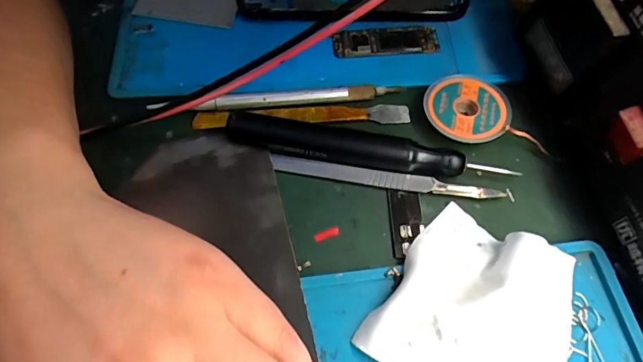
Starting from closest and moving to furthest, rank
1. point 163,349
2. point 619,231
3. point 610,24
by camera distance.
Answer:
point 163,349
point 610,24
point 619,231

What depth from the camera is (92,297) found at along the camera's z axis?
0.428 ft

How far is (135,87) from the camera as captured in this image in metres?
0.249

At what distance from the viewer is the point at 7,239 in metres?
0.134

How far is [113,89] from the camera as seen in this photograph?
0.251 metres

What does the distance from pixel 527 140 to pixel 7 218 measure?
23.1 cm

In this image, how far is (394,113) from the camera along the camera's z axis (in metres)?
0.244

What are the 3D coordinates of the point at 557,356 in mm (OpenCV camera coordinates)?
(99, 74, 186)

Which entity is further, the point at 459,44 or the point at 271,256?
the point at 459,44

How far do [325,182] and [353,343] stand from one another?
0.260 feet

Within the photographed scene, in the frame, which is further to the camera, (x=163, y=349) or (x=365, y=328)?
(x=365, y=328)

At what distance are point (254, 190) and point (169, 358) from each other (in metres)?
0.104

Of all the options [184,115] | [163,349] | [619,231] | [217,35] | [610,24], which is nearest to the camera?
[163,349]

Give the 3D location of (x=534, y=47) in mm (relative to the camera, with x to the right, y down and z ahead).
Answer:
(111, -70, 229)

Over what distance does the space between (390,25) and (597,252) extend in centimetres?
16.5

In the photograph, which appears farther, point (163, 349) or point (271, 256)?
point (271, 256)

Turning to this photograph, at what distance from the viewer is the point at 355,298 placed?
0.199m

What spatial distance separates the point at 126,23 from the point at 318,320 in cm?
21.6

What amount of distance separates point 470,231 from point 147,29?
0.225 metres

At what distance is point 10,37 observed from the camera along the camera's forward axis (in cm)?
19.1

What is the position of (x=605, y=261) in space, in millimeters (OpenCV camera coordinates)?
(132, 37, 205)

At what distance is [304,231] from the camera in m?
0.216

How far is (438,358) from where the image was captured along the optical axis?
18.5 cm
